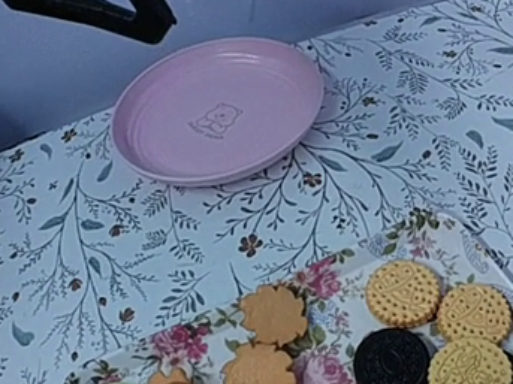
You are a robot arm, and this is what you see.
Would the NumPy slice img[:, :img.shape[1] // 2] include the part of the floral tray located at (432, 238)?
no

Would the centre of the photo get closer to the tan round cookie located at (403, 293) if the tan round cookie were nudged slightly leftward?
yes

